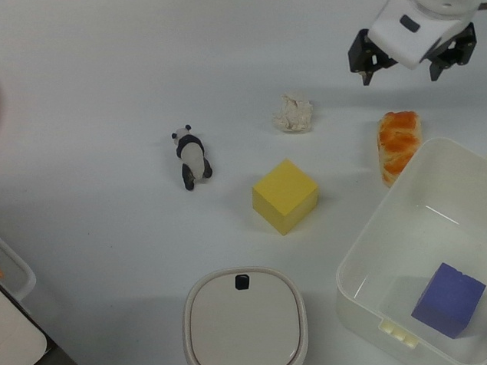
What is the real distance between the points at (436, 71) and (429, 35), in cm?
19.7
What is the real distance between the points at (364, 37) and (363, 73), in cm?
7.8
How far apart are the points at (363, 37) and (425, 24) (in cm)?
12.4
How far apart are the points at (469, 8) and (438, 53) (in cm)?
9.9
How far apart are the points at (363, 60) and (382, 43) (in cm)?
11.9
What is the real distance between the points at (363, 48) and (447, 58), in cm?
12.3
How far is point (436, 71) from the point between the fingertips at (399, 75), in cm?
5.0
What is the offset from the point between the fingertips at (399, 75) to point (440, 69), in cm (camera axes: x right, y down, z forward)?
4.9, -0.1, -3.1
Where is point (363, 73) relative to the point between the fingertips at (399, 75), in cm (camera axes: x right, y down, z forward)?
-5.2, 0.4, -3.1
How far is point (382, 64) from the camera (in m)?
0.85
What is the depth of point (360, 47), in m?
0.83
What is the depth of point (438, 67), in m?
0.89
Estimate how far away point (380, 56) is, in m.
0.85
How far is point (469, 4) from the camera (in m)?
0.69
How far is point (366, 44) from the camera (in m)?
0.81
